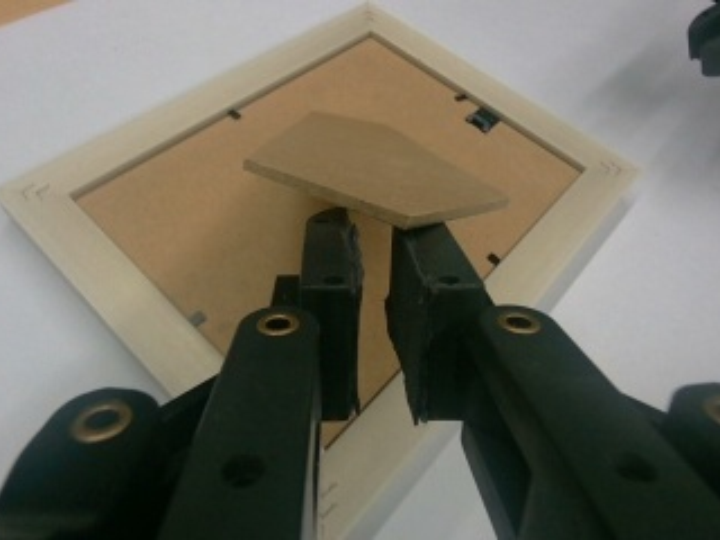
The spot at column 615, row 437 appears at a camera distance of 5.7 cm.
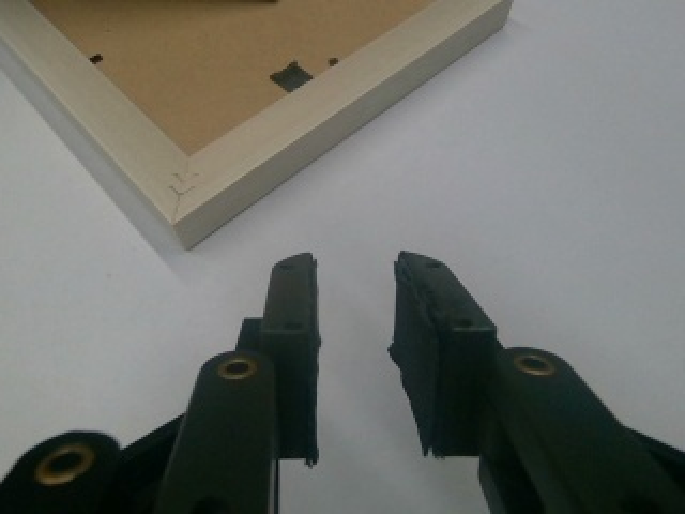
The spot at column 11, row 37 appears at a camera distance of 21.4 cm.
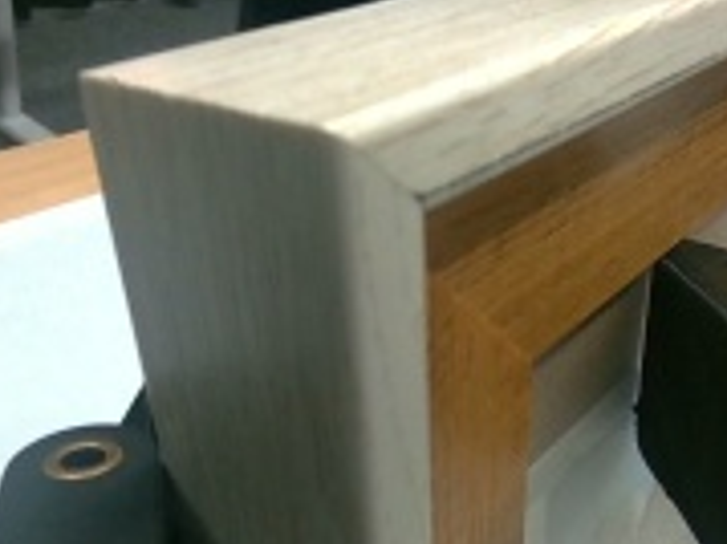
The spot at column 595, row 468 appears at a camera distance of 9.4 cm.
